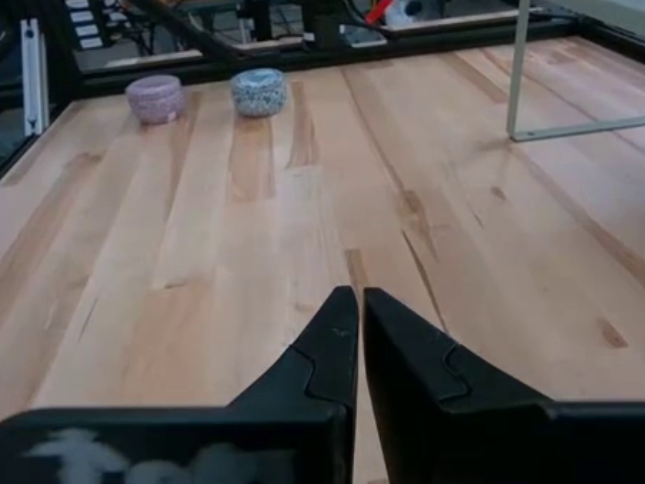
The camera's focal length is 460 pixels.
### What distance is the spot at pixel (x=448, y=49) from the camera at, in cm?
I'd estimate 65.2 cm.

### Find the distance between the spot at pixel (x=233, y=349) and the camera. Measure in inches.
Roughly 10.2 in.

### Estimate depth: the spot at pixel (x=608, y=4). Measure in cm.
The camera is 26.4 cm from the spot at pixel (x=608, y=4).

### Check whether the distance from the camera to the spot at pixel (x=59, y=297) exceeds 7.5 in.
yes

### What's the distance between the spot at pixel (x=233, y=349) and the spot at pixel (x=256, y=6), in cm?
Somewhere around 153.8 cm.

